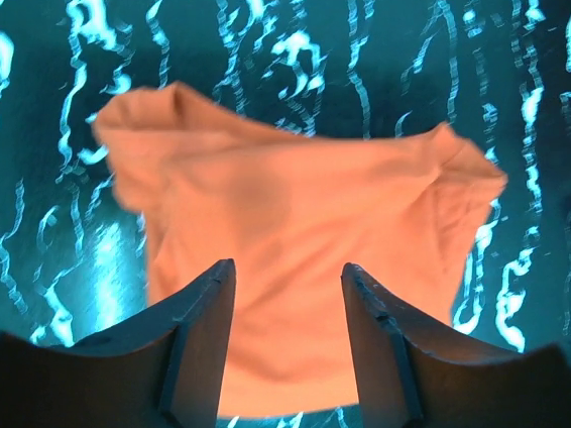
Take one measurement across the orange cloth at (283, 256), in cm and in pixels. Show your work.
Actual size ≈ 17.4 cm
Edges: (259, 416), (302, 136)
Size in the image = √((302 - 259)² + (416 - 136)²) = 283 px
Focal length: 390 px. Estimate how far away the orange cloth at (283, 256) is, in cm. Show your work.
Depth = focal length × actual size / size in the image = 390 × 17.4 / 283 = 24.0 cm
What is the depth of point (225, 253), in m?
0.23
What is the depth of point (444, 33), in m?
0.29
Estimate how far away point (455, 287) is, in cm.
27.3
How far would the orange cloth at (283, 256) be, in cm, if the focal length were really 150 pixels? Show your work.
Depth = focal length × actual size / size in the image = 150 × 17.4 / 283 = 9.2 cm
